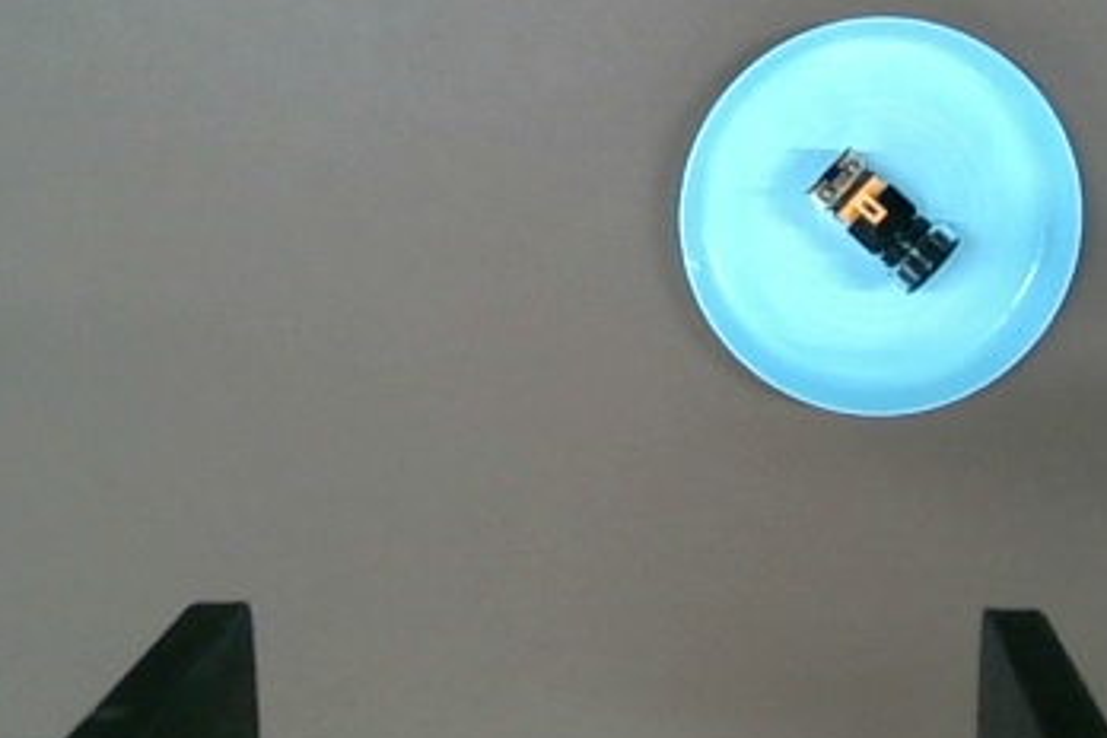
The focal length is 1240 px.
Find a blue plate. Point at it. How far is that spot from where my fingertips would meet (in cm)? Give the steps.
Where the fingertips would meet: pixel (616, 676), depth ~ 16.4 cm
Blue plate: pixel (943, 116), depth ~ 57.7 cm
Ahead = object depth - fingertip depth = 57.7 - 16.4 = 41.3 cm
Right of the fingertips ~ 12.7 cm
Down from the fingertips ~ -10.7 cm
Straight-line distance = sqrt(ahead**2 + right**2 + down**2) = sqrt(41.3**2 + 12.7**2 + (-10.7)**2) = 44.5 cm
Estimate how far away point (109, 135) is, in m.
0.600
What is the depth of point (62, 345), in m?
0.610
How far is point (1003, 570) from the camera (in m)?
0.603
